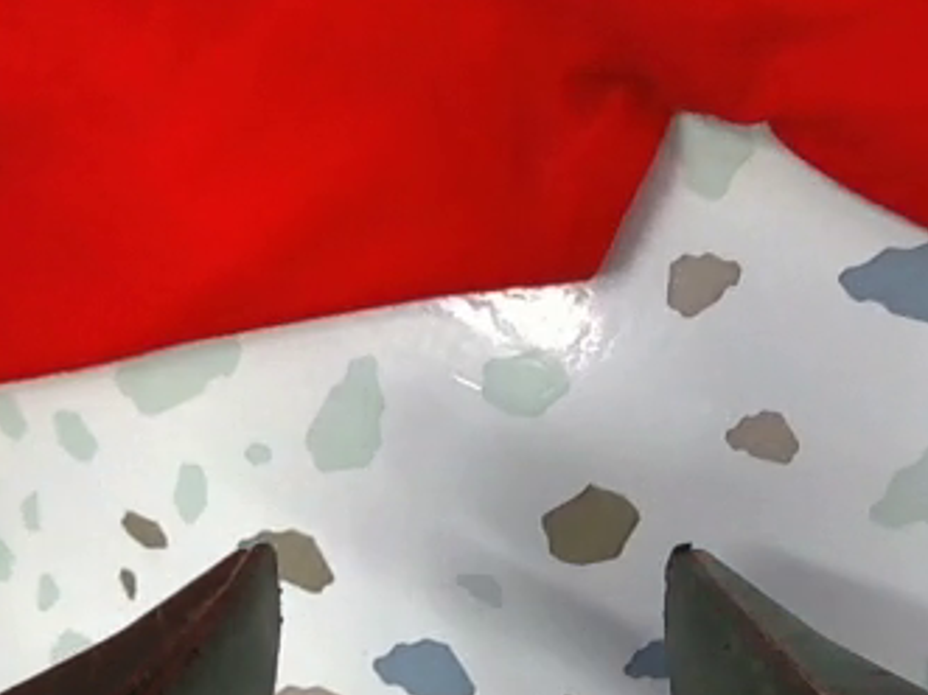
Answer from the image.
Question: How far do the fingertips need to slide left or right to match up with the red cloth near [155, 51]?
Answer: Left 51 mm.

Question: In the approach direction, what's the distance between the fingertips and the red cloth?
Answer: 80 mm.

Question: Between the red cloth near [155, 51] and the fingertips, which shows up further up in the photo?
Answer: The red cloth near [155, 51].

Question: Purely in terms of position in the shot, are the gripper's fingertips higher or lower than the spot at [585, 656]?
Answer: Higher.

